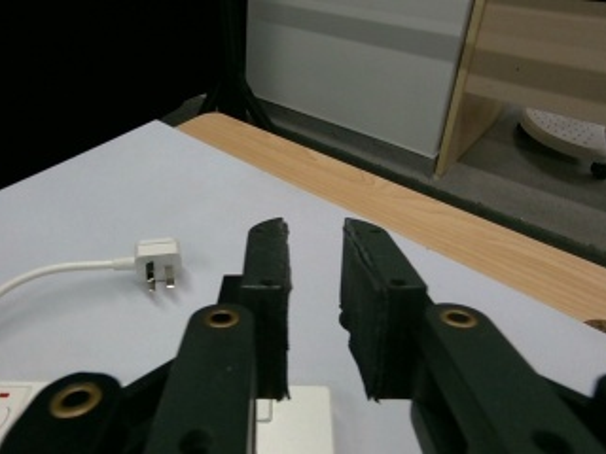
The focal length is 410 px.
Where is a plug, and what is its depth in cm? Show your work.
Position in the image: (156, 256)
Edge pixels: (135, 264), (180, 264)
Span in pixels = 180 - 135 = 45 px
Real span ≈ 3.5 cm
Distance from the camera = focal length * real span / span in pixels = 410 * 3.5 / 45 = 31.9 cm
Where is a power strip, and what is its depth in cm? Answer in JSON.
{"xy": [294, 420], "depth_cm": 22.7}
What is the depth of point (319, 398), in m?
0.236
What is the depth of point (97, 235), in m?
0.389
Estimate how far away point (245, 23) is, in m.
1.655
